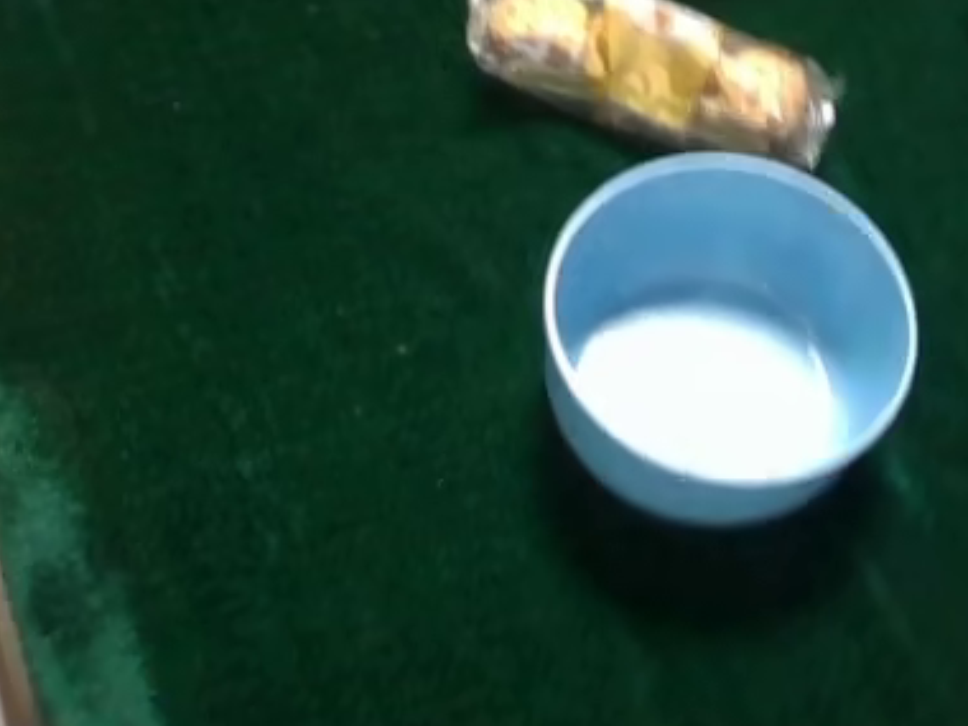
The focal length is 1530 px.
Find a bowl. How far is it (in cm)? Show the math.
Location: (724, 304)
Edges: (729, 154), (729, 523)
Apparent size = 523 - 154 = 369 px
Physical size ~ 11.8 cm
Depth = focal length * physical size / apparent size = 1530 * 11.8 / 369 = 48.9 cm
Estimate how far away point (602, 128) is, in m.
0.554
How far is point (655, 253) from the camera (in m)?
0.510
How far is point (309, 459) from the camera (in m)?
0.484
